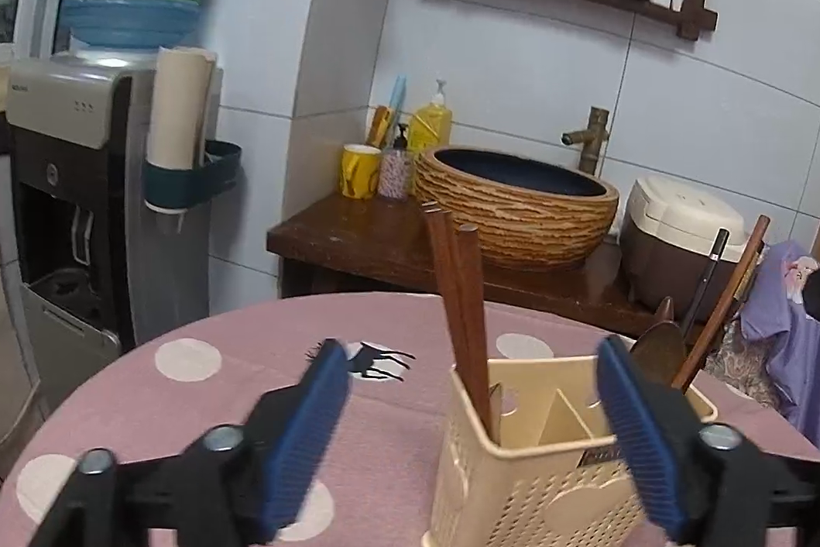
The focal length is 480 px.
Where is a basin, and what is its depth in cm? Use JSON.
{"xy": [538, 214], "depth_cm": 72.3}
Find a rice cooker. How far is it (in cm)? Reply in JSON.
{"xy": [671, 221], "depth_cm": 66.9}
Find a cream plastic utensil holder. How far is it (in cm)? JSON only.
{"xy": [533, 510], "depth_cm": 20.7}
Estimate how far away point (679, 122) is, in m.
1.07
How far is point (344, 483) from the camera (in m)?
0.31
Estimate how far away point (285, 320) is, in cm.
50.2
